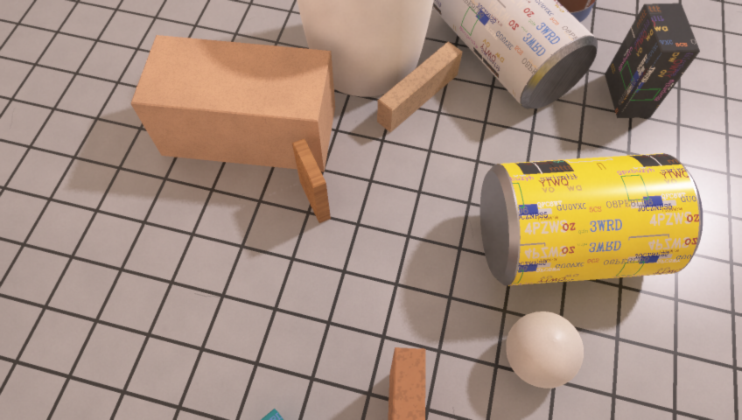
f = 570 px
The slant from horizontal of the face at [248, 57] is 0 degrees.
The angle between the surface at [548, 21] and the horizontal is 5 degrees.
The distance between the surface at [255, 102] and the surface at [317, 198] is 7.1 cm.
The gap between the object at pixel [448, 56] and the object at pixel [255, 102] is 3.3 cm.
